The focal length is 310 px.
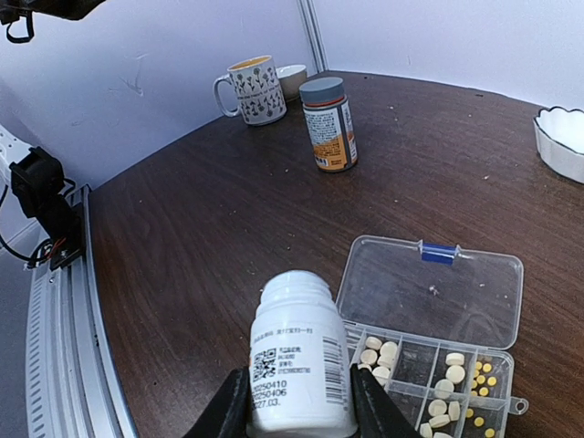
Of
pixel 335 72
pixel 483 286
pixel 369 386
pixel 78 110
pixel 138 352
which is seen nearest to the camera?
pixel 369 386

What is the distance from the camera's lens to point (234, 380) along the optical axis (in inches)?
3.22

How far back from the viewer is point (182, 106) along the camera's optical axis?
2.230 feet

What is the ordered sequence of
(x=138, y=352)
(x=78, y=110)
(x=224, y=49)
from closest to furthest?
(x=138, y=352), (x=78, y=110), (x=224, y=49)

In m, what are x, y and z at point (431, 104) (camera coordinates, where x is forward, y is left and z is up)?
(0.483, -0.235, 0.196)

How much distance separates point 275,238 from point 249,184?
122 mm

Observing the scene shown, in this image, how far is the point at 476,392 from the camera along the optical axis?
146 mm

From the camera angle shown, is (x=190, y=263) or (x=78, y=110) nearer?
(x=190, y=263)

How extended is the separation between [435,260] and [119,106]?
0.689 metres

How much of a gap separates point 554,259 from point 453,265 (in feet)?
0.360

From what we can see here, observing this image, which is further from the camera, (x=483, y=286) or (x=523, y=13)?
(x=523, y=13)

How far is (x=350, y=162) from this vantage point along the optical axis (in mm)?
374

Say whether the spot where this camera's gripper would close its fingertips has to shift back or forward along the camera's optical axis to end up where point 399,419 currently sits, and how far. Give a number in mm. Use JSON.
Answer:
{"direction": "back", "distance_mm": 31}

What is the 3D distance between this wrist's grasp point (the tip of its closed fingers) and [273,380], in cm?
2.3

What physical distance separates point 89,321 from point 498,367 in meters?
0.375

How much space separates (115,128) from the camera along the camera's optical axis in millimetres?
602

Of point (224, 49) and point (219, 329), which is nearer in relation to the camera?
point (219, 329)

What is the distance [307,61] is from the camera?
2.747ft

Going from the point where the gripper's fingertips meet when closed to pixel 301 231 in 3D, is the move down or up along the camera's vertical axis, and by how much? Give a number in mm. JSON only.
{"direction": "up", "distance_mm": 40}

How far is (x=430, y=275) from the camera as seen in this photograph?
7.97 inches

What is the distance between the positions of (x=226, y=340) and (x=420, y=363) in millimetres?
146

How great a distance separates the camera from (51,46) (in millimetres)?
438

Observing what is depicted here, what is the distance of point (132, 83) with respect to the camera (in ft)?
1.933

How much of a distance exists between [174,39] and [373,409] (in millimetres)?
770

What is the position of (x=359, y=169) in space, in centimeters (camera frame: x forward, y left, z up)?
(37.2, -7.7, 5.8)

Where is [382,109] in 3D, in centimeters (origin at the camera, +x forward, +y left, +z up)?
(50.1, -14.9, 18.5)

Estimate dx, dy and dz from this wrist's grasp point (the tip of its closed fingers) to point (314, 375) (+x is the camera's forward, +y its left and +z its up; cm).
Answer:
(-1.8, -0.3, 1.3)
